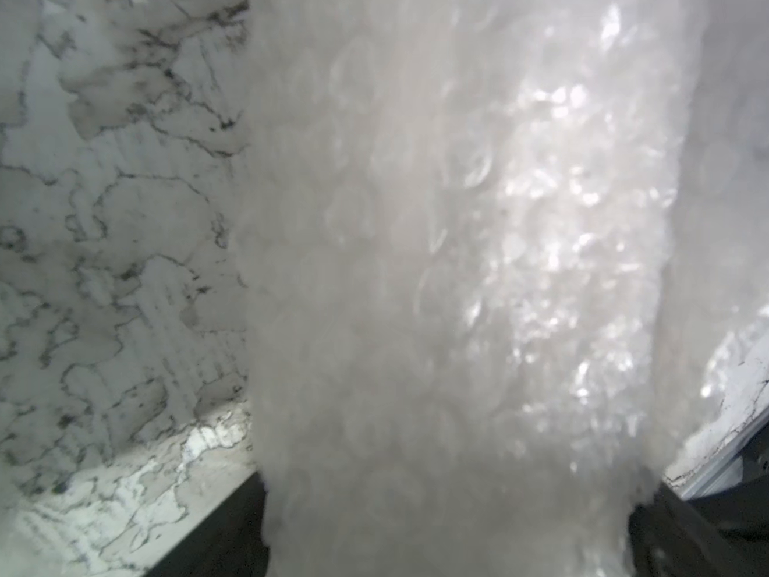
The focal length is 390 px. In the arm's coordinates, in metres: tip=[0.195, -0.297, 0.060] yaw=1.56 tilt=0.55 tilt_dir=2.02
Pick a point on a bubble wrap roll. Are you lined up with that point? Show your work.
Bubble wrap roll: at (475, 50)
Going straight down, the gripper lands at: (375, 393)
Offset right in the picture ≈ -0.006 m, after correcting for the viewing angle (in raw pixels, the point is right of the landing spot)
Offset up in the picture ≈ 0.085 m
Picture right, in the arm's axes = (cos(yaw), sin(yaw)) = (cos(1.56), sin(1.56)) = (0.011, 1.000)
Picture up, in the arm's axes = (-sin(yaw), cos(yaw)) = (-1.000, 0.011)
Move = offset right × picture right + offset up × picture up = -0.006 × (0.011, 1.000) + 0.085 × (-1.000, 0.011) = (-0.085, -0.005) m
New position = tip + move = (0.195, -0.297) + (-0.085, -0.005) = (0.110, -0.302) m
Distance to move = √((-0.085)² + (-0.005)²) = 0.085 m
Lined up (within 0.02 m)? 0.085 ≥ 0.02, so no
